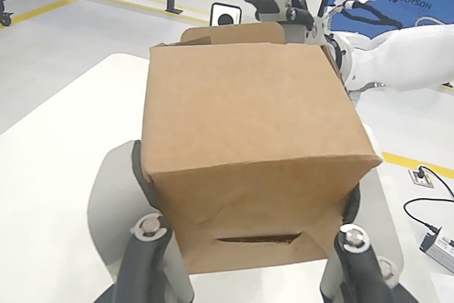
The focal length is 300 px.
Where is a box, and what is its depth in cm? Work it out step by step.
Position in the image: (257, 148)
Edge pixels: (142, 156), (366, 134)
Apparent size = √((366 − 142)² + (156 − 134)²) = 225 px
True size ≈ 7.7 cm
Depth = focal length × true size / apparent size = 300 × 7.7 / 225 = 10.3 cm
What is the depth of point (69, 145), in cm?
39.9
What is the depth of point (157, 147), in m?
0.099
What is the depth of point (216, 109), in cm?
11.0
